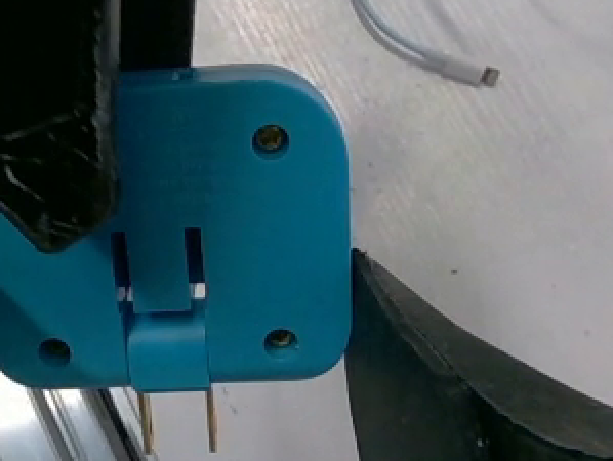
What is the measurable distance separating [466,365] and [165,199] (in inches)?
2.25

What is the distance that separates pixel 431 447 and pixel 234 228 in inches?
2.06

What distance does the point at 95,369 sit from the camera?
14.1 cm

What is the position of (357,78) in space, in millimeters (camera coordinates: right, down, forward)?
(20, -61, 326)

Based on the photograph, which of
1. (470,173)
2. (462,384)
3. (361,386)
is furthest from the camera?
(470,173)

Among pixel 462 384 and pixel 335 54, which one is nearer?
pixel 462 384

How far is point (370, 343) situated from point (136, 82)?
5.4cm

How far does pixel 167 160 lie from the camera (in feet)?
0.423

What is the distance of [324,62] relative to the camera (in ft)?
1.073

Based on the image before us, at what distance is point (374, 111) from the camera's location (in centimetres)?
32.3

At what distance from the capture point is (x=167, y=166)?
0.129 metres

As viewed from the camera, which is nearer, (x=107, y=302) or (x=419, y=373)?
(x=419, y=373)

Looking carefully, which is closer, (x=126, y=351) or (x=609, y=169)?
(x=126, y=351)

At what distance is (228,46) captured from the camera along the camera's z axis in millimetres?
329

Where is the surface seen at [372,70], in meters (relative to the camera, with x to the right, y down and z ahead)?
(0.026, -0.064, 0.326)

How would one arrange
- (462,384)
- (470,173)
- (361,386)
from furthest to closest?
(470,173)
(361,386)
(462,384)

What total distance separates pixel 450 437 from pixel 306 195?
0.055 metres

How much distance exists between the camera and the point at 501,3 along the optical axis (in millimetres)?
331

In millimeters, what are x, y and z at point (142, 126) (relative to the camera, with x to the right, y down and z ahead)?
(-26, -17, 127)

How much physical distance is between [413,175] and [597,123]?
72 millimetres

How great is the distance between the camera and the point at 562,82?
1.065 ft

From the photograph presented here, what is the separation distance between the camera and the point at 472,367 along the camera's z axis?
0.096 m

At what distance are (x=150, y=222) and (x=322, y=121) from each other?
33mm
